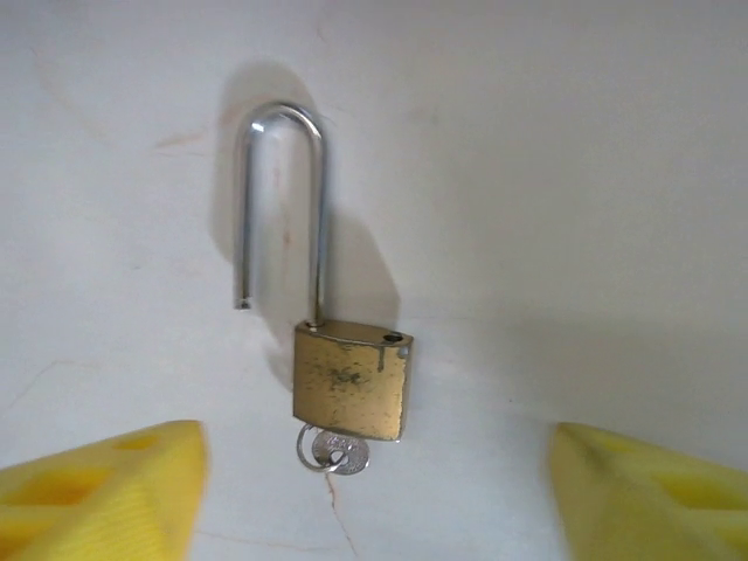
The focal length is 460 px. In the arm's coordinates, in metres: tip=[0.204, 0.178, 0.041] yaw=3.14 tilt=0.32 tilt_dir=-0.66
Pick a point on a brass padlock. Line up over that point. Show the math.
Brass padlock: pixel (352, 379)
Where the gripper would land: (396, 402)
Gap right in the picture ~ -0.011 m
Gap up in the picture ~ 0.005 m
Picture right, in the arm's axes = (cos(yaw), sin(yaw)) = (cos(3.14), sin(3.14)) = (-1.000, 0.002)
Picture up, in the arm's axes = (-sin(yaw), cos(yaw)) = (-0.002, -1.000)
Move = gap right * picture right + gap up * picture up = -0.011 * (-1.000, 0.002) + 0.005 * (-0.002, -1.000) = (0.011, -0.005) m
New position = tip + move = (0.204, 0.178) + (0.011, -0.005) = (0.215, 0.173) m
Length of the move = sqrt(0.011**2 + (-0.005)**2) = 0.012 m
Lined up before moving (within 0.02 m)? 0.012 < 0.02, so yes
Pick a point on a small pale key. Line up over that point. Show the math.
Small pale key: pixel (340, 449)
Where the gripper would land: (396, 402)
Gap right in the picture ~ -0.019 m
Gap up in the picture ~ -0.023 m
Picture right, in the arm's axes = (cos(yaw), sin(yaw)) = (cos(3.14), sin(3.14)) = (-1.000, 0.002)
Picture up, in the arm's axes = (-sin(yaw), cos(yaw)) = (-0.002, -1.000)
Move = gap right * picture right + gap up * picture up = -0.019 * (-1.000, 0.002) + (-0.023) * (-0.002, -1.000) = (0.019, 0.023) m
New position = tip + move = (0.204, 0.178) + (0.019, 0.023) = (0.223, 0.201) m
Length of the move = sqrt(0.019**2 + 0.023**2) = 0.030 m
Lined up before moving (within 0.02 m)? 0.030 >= 0.02, so no
